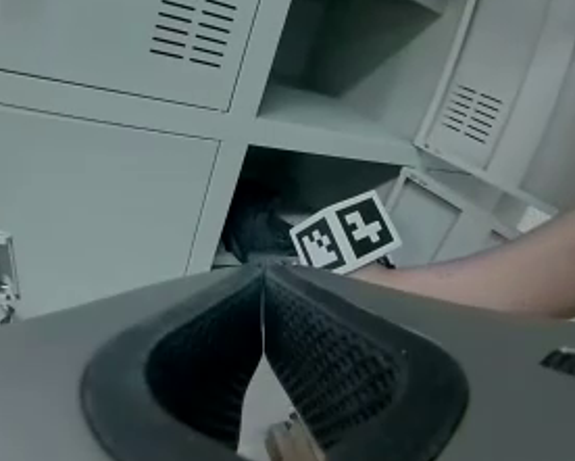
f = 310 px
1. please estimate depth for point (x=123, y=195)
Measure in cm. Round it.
Approx. 30 centimeters.
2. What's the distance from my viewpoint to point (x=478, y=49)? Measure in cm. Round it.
Approx. 34 centimeters.
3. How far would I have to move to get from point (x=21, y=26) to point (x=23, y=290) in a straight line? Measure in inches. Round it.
Approx. 12 inches.
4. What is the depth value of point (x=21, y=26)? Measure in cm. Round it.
Approx. 17 centimeters.
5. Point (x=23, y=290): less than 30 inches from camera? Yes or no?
Yes.
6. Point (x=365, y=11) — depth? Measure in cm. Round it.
Approx. 50 centimeters.
